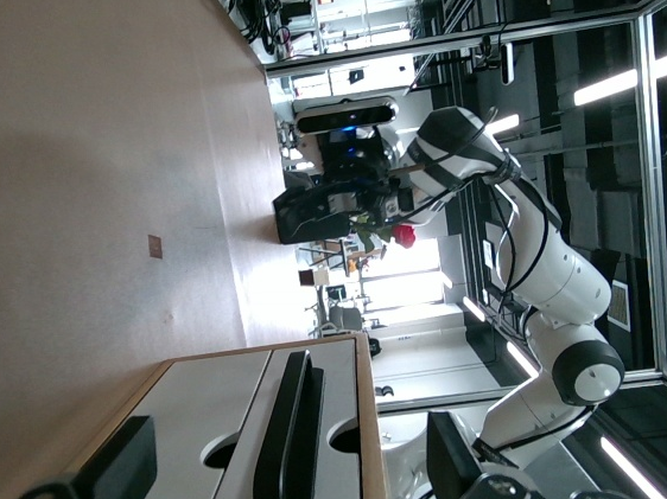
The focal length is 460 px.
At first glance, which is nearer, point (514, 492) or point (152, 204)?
point (514, 492)

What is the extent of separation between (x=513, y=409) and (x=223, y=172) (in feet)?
2.138

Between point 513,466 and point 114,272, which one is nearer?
point 114,272

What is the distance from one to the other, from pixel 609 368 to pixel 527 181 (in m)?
0.289

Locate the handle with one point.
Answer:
(290, 446)

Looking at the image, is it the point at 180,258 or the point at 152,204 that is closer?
the point at 152,204

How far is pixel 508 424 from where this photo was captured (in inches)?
31.45

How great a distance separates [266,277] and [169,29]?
556 millimetres

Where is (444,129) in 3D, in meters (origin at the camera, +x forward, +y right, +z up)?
(0.609, 0.146, 0.158)

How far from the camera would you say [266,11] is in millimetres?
1252

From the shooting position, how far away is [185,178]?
23.64 inches

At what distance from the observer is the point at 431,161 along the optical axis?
60.1 centimetres

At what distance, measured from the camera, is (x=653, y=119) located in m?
1.393

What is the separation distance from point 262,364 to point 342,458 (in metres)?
0.160

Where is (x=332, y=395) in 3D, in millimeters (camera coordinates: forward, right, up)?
(341, -1, -108)

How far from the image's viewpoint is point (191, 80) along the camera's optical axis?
0.687 metres

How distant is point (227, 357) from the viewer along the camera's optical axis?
1.448 ft

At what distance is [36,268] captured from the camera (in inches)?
11.63
